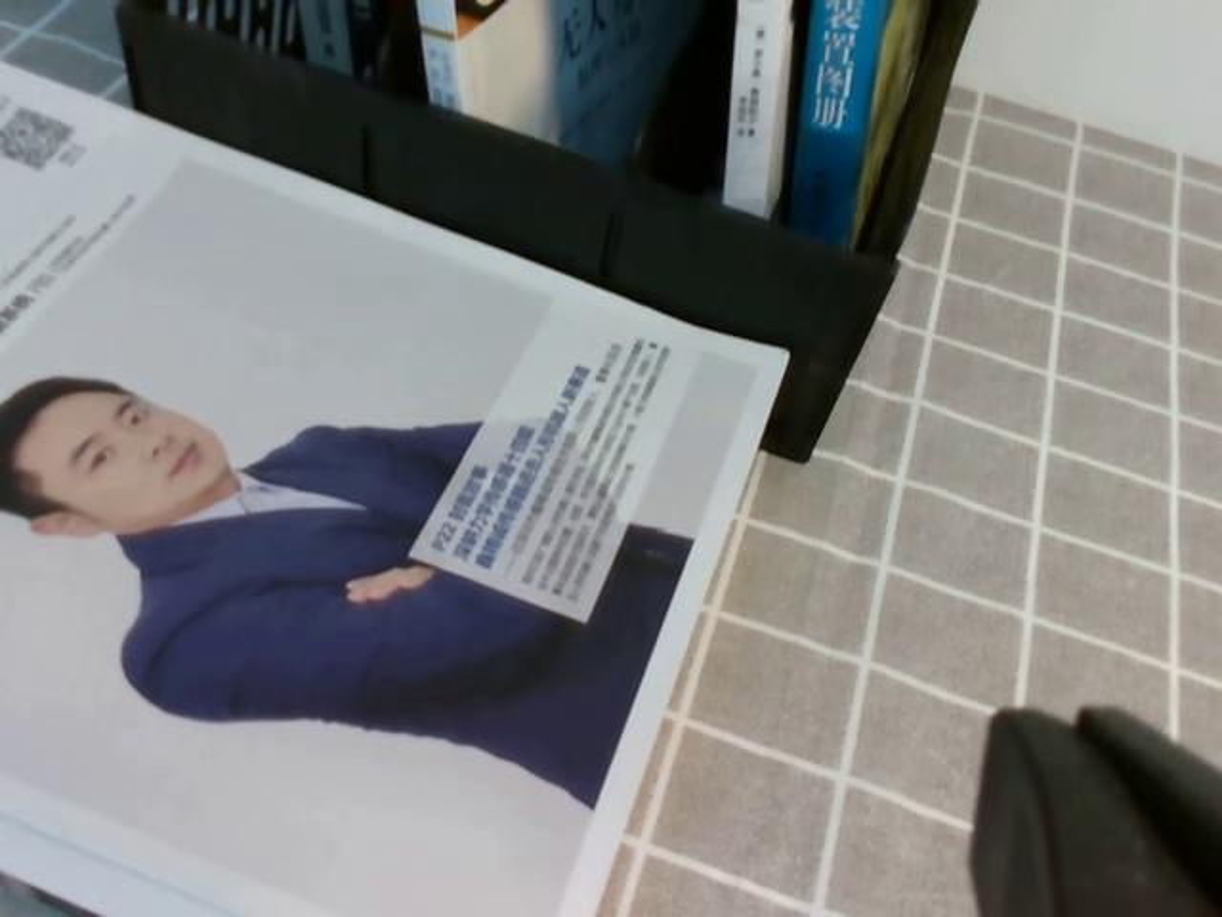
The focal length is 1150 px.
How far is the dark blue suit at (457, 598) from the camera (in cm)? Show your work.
True size ≈ 13.4 cm
Edges: (154, 532), (653, 642)
Apparent size = √((653 - 154)² + (642 - 532)²) = 511 px
Distance from the camera = focal length · true size / apparent size = 1150 · 13.4 / 511 = 30.2 cm
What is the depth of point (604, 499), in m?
0.328
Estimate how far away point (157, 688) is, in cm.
28.1
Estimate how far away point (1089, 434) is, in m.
0.440
